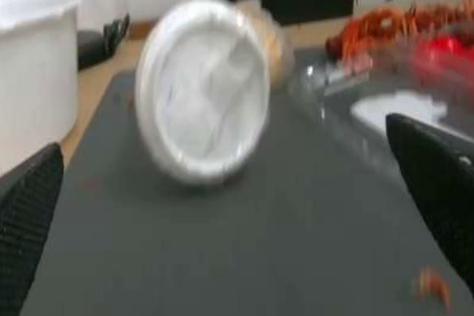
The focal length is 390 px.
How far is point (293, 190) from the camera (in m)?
0.240
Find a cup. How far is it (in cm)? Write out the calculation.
Position in the image: (203, 90)
Edges: (135, 93), (270, 87)
Size in pixels = √((270 - 135)² + (93 - 87)²) = 135 px
True size ≈ 8.2 cm
Depth = focal length · true size / size in pixels = 390 · 8.2 / 135 = 23.7 cm
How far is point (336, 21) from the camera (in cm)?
62.2
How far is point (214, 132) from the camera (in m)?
0.237
